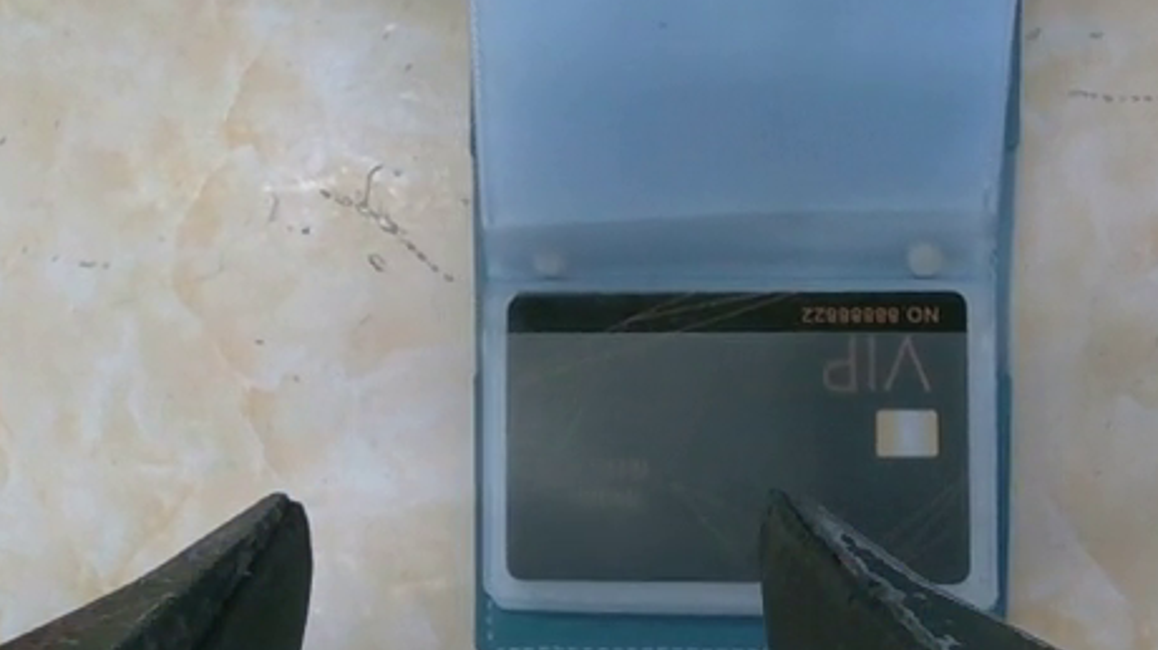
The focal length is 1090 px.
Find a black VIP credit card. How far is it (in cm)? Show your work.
Position in the image: (698, 401)
Opposite edges: (504, 438), (967, 438)
Size in pixels = 967 - 504 = 463 px
Real size ≈ 8.5 cm
Depth = focal length · real size / size in pixels = 1090 · 8.5 / 463 = 20.0 cm
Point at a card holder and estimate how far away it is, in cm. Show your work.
Position in the image: (751, 21)
Opposite edges: (477, 221), (1010, 221)
Size in pixels = 1010 - 477 = 533 px
Real size ≈ 10.1 cm
Depth = focal length · real size / size in pixels = 1090 · 10.1 / 533 = 20.7 cm
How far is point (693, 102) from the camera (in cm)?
19.8
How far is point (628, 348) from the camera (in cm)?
20.3
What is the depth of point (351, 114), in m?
0.221
